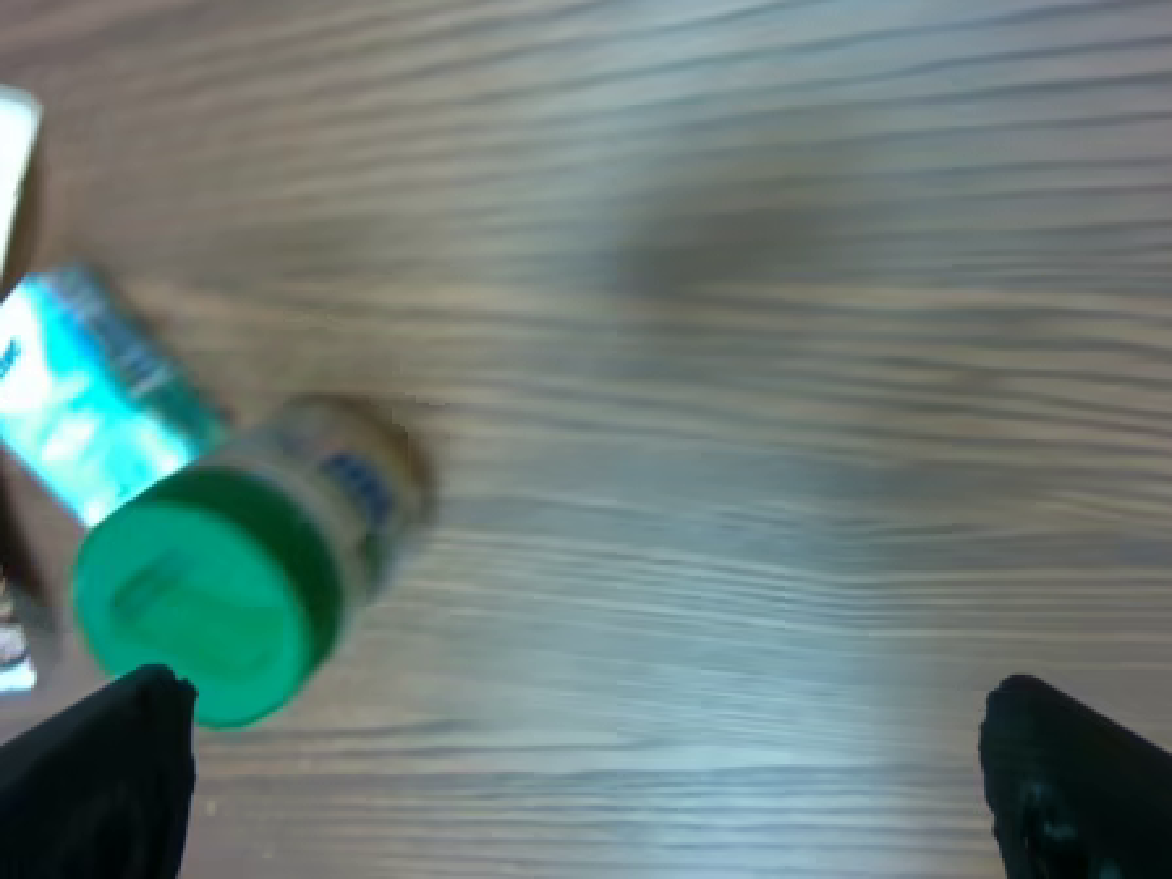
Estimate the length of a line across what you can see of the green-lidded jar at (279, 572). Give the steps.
Real size ≈ 6.0 cm
Endpoints: (165, 478), (347, 627)
Apparent size = √((347 - 165)² + (627 - 478)²) = 235 px
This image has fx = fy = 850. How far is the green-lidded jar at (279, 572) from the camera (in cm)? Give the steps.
Depth = focal length · real size / apparent size = 850 · 6.0 / 235 = 21.7 cm
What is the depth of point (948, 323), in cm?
23.8
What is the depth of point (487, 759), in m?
0.317
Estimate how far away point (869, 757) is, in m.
0.286
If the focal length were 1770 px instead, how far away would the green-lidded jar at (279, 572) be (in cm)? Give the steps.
Depth = focal length · real size / apparent size = 1770 · 6.0 / 235 = 45.2 cm
